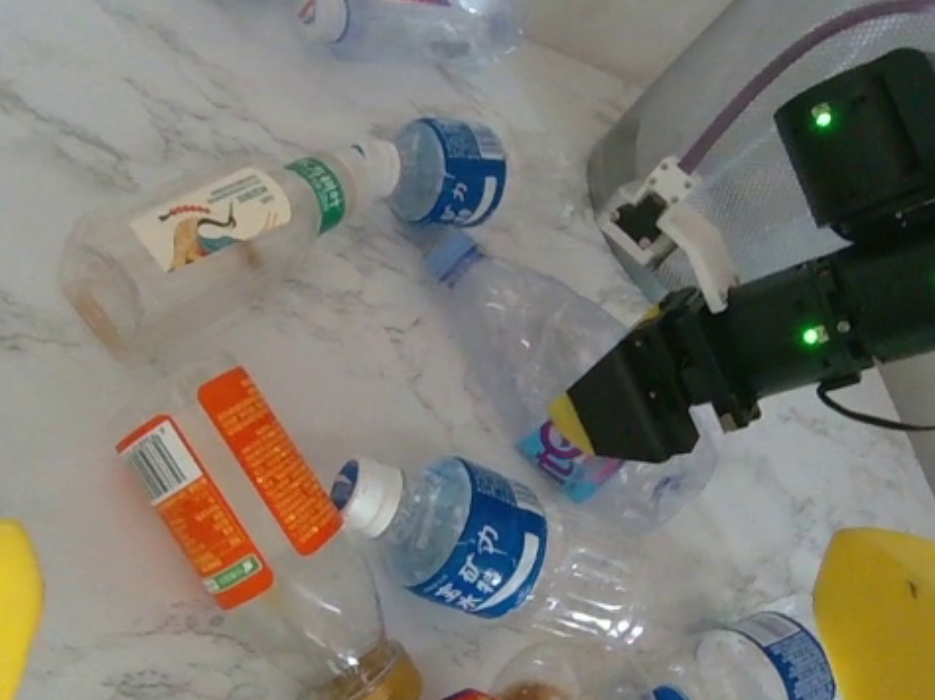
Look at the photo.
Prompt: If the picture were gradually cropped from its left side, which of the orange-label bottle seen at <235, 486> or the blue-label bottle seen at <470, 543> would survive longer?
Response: the blue-label bottle

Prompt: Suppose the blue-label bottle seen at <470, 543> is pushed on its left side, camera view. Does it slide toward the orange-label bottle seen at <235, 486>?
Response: no

